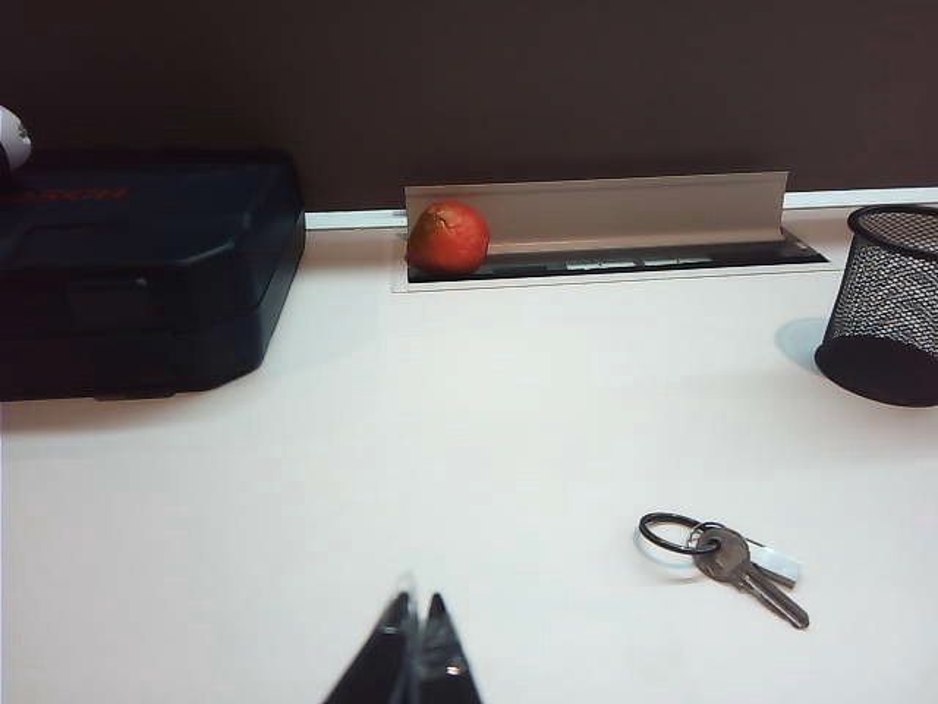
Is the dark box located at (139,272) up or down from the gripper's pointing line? down
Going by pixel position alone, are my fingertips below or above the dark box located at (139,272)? below
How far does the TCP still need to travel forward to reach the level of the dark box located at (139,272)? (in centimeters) approximately 29.1 centimeters
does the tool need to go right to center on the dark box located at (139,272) no
